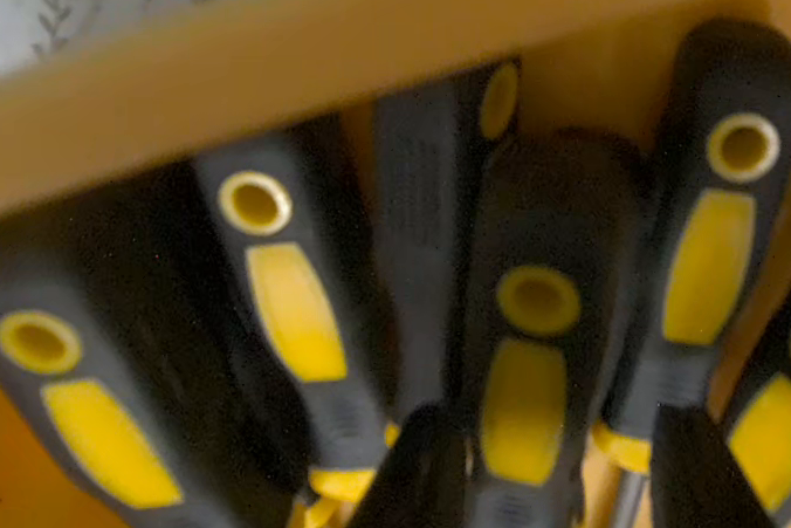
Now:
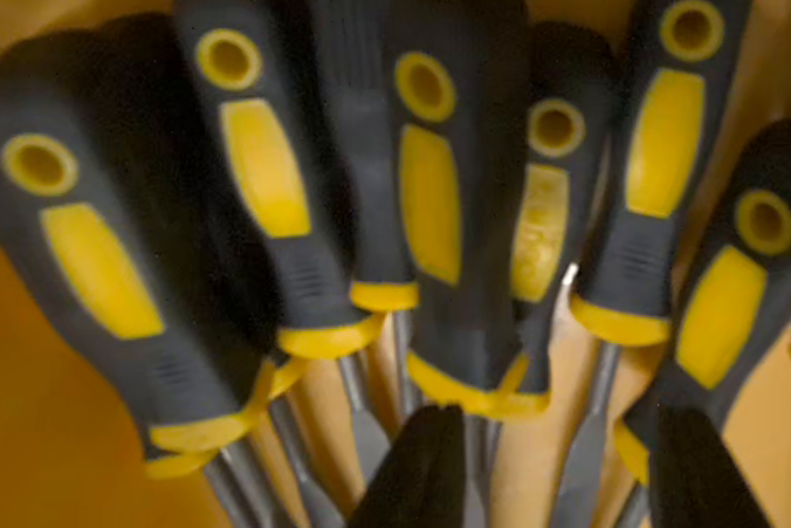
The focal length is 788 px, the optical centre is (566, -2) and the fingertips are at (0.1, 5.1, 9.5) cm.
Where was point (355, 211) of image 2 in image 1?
[397, 349]
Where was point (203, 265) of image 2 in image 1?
[225, 411]
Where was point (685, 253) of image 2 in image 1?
[727, 374]
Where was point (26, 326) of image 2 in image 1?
[35, 471]
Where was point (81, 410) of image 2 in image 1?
out of view
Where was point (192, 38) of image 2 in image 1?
[213, 179]
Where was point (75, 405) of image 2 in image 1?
out of view
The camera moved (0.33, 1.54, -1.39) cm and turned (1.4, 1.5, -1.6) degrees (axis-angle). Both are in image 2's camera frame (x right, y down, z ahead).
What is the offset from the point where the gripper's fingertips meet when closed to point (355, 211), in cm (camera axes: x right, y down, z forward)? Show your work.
In image 1: (397, 349)
Lens distortion: small
With the camera's turn undone = (397, 349) rotated by (-1.4, -1.5, 1.6) degrees = (363, 369)
Disparity in y = 369 - 211 = 158 px
Pixels from centre = 369 - (-2) = 371 px
Depth = (focal length * move down - pixels from centre * move ahead) / disparity = (788 * 1.54 - 371 * (-1.39)) / 158 = (1213.52 - (-515.69)) / 158 = 1729.21 / 158 = 10.9 cm
Right of the camera: about -2.9 cm
Down from the camera: about 2.7 cm
Offset = (right, down, depth) - fingertips = (-2.9, 2.7, 10.9) - (0.1, 5.1, 9.5) = (-3.0, -2.4, 1.4) cm
Would the fingertips close on that exact spot? no
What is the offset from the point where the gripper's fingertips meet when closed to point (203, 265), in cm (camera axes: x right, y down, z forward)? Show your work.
In image 1: (225, 411)
Lens distortion: small
With the camera's turn undone = (225, 411) rotated by (-1.4, -1.5, 1.6) degrees = (183, 431)
Disparity in y = 431 - 265 = 166 px
Pixels from centre = 431 - (-2) = 433 px
Depth = (focal length * move down - pixels from centre * move ahead) / disparity = (788 * 1.54 - 433 * (-1.39)) / 166 = (1213.52 - (-601.87)) / 166 = 1815.39 / 166 = 10.9 cm
Right of the camera: about -5.0 cm
Down from the camera: about 3.4 cm
Offset = (right, down, depth) - fingertips = (-5.0, 3.4, 10.9) - (0.1, 5.1, 9.5) = (-5.1, -1.7, 1.4) cm
Would the fingertips close on that exact spot? no
